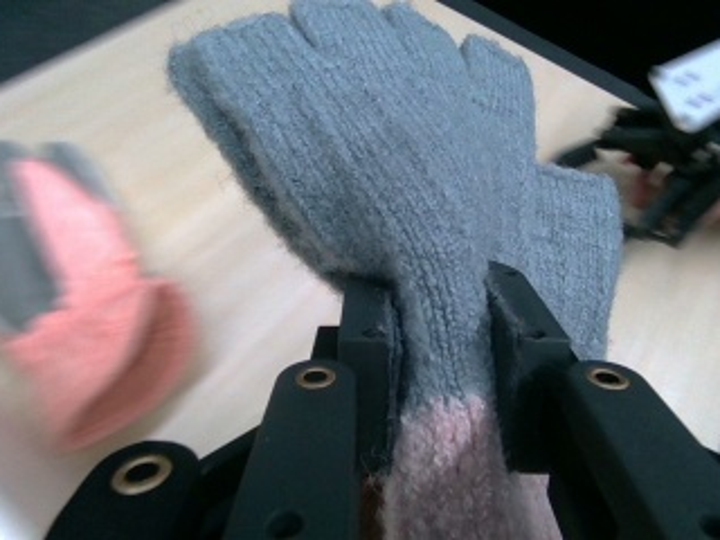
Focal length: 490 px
For this image, determine the depth of the spot at pixel x=718, y=172.
(1) 60.8 cm
(2) 32.7 cm

2

So which is further, the spot at pixel x=257, y=295 or the spot at pixel x=136, y=399?
(1) the spot at pixel x=136, y=399
(2) the spot at pixel x=257, y=295

2

If you measured from the camera, would the spot at pixel x=444, y=385 or the spot at pixel x=709, y=248 be closer?
(1) the spot at pixel x=444, y=385
(2) the spot at pixel x=709, y=248

1

